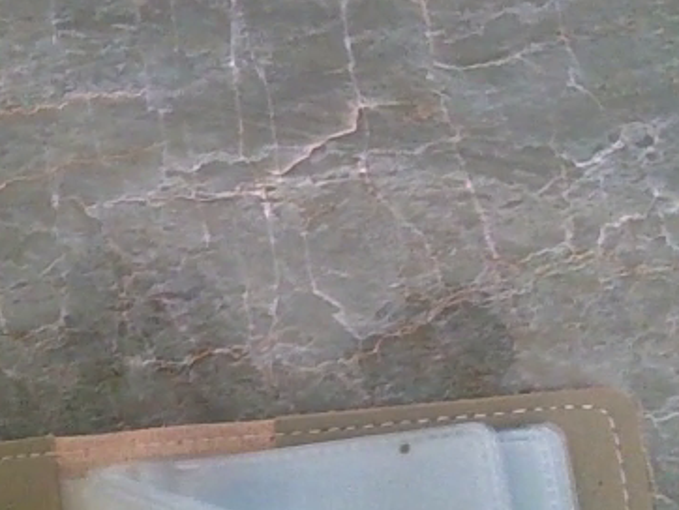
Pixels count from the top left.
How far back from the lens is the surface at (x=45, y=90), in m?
It's about 0.143 meters away.
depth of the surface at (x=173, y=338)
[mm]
I'd estimate 134 millimeters.
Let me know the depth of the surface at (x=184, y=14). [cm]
The camera is 14.1 centimeters from the surface at (x=184, y=14).
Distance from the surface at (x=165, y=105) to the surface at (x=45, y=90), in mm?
approx 26 millimeters
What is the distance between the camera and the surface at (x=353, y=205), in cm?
About 13.3 centimeters from the camera.
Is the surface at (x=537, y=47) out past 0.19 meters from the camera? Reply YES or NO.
NO
